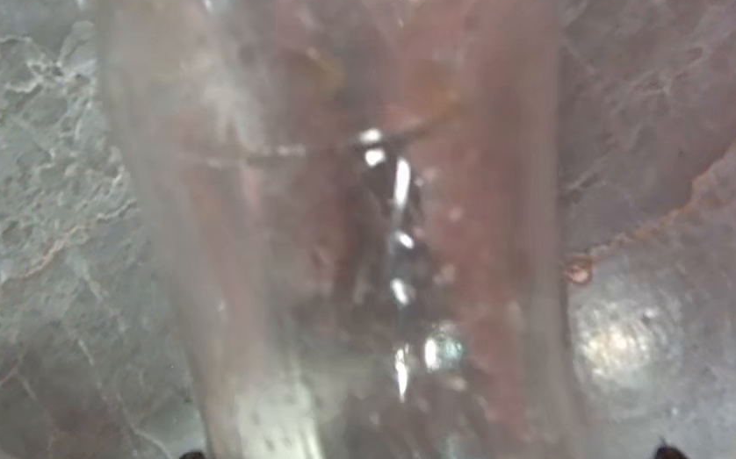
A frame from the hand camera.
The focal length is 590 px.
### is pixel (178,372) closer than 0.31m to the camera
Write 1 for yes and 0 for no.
1

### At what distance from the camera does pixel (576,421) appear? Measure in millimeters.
It's roughly 126mm from the lens.

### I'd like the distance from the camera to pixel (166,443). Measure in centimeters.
Depth: 13.6cm.

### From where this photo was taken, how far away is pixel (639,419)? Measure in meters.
Its depth is about 0.125m.

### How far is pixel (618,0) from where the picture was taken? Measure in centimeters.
About 10.6cm from the camera.

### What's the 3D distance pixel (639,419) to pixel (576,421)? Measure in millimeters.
That's roughly 13mm.

